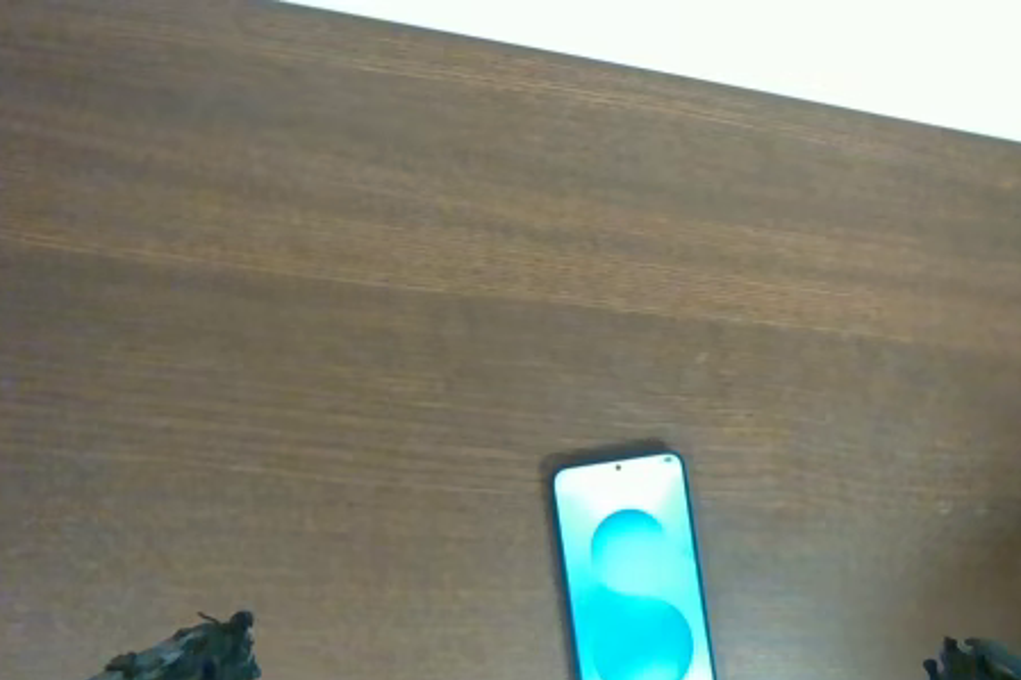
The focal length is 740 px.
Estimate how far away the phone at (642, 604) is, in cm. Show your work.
Real size ≈ 7.4 cm
Edges: (570, 615), (703, 596)
Apparent size = √((703 − 570)² + (615 − 596)²) = 134 px
Distance from the camera = focal length × real size ÷ apparent size = 740 × 7.4 ÷ 134 = 40.9 cm
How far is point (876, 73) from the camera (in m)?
0.442
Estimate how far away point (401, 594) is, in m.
0.377
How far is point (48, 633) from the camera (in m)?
0.337
